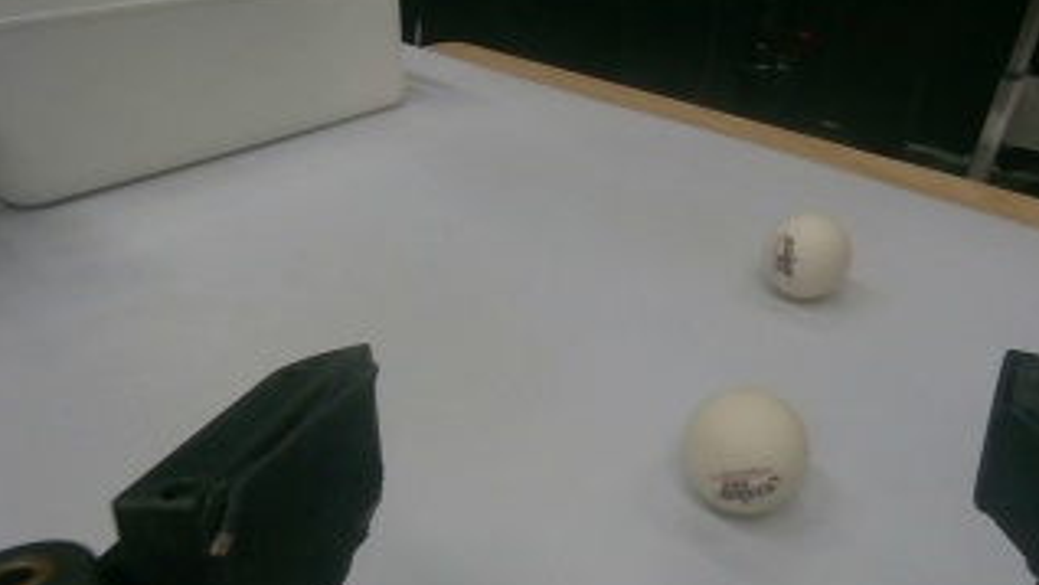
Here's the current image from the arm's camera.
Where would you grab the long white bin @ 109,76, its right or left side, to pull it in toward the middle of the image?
Right

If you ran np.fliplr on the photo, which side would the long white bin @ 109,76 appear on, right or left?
Right

